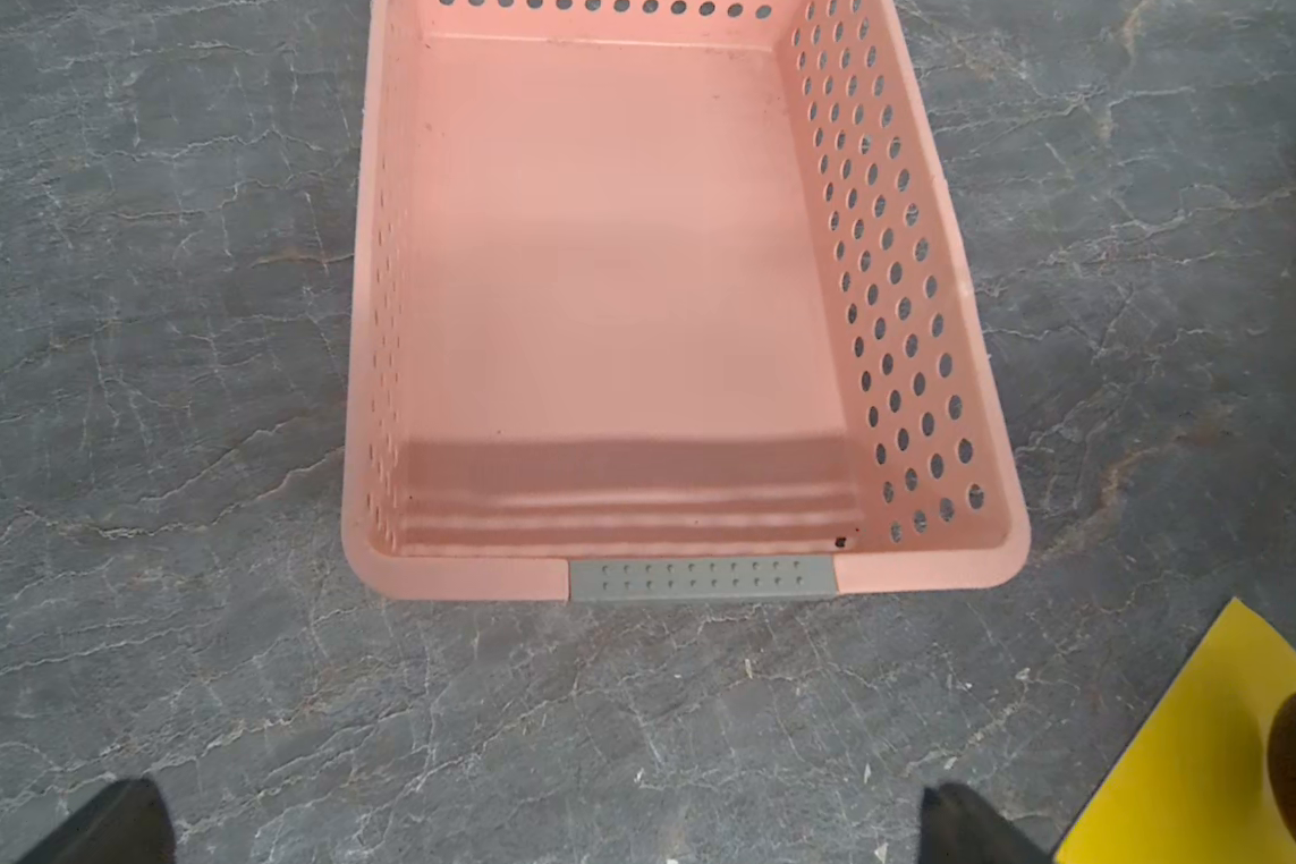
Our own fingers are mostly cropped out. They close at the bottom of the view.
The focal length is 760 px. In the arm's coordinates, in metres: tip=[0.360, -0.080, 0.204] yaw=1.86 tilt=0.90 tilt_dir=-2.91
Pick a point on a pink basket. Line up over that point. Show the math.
Pink basket: pixel (676, 397)
Going straight down, the gripper lands at: (484, 791)
Offset right in the picture ≈ 0.079 m
Offset up in the picture ≈ 0.144 m
Picture right, in the arm's axes = (cos(yaw), sin(yaw)) = (cos(1.86), sin(1.86)) = (-0.285, 0.958)
Picture up, in the arm's axes = (-sin(yaw), cos(yaw)) = (-0.958, -0.285)
Move = offset right × picture right + offset up × picture up = 0.079 × (-0.285, 0.958) + 0.144 × (-0.958, -0.285) = (-0.160, 0.035) m
Target = tip + move = (0.360, -0.080) + (-0.160, 0.035) = (0.200, -0.045) m
Distance to move = √((-0.160)² + 0.035²) = 0.164 m
Already lined up (within 0.02 m)? 0.164 ≥ 0.02, so no
